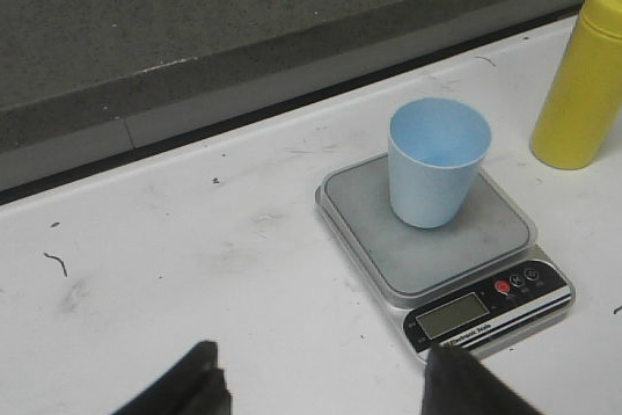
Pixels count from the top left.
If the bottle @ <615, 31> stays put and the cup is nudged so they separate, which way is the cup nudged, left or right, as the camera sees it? left
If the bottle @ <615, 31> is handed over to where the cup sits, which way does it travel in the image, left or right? left
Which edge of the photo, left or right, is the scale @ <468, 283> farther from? left
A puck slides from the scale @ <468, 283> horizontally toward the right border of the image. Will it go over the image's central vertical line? no
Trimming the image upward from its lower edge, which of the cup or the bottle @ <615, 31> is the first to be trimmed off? the cup
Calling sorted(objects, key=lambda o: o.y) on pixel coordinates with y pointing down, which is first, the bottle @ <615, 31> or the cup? the bottle
